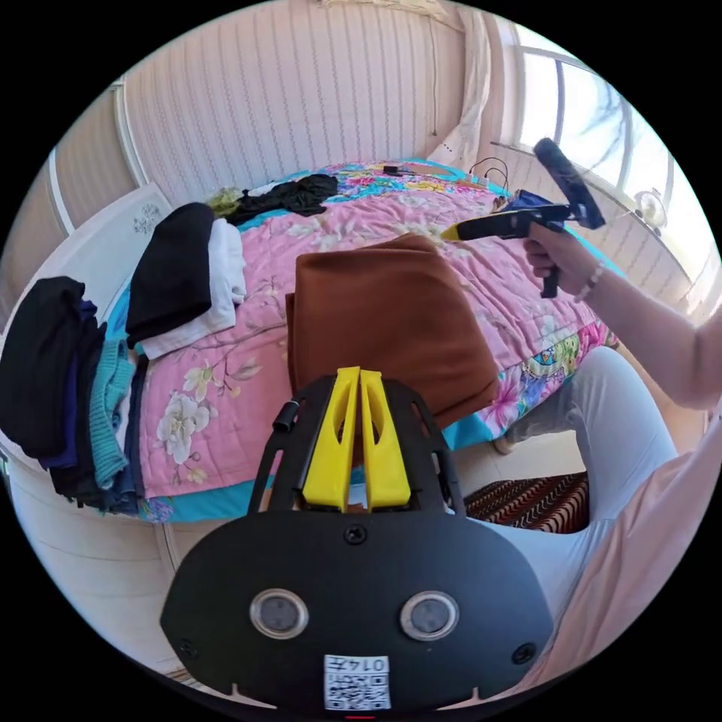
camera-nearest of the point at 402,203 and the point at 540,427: point at 540,427
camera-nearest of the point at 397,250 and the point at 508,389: point at 397,250
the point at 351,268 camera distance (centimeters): 32
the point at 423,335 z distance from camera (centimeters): 28
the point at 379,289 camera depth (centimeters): 30
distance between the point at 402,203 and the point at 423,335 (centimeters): 78
